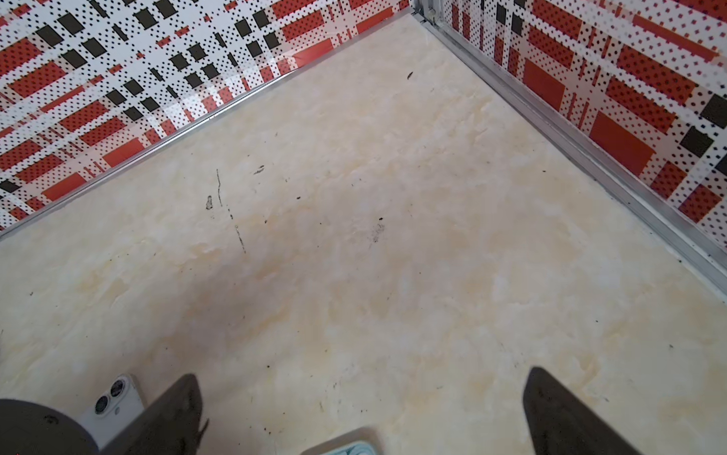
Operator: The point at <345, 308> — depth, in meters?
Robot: Roughly 0.324 m.
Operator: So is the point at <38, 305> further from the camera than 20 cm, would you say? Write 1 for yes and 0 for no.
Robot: 1
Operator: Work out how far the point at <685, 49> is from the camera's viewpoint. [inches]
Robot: Roughly 9.9 in.
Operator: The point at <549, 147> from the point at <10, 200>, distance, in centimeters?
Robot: Roughly 79.8 cm.
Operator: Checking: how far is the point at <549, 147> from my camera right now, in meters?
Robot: Roughly 0.342 m.
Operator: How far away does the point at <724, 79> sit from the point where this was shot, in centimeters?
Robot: Roughly 24.0 cm.
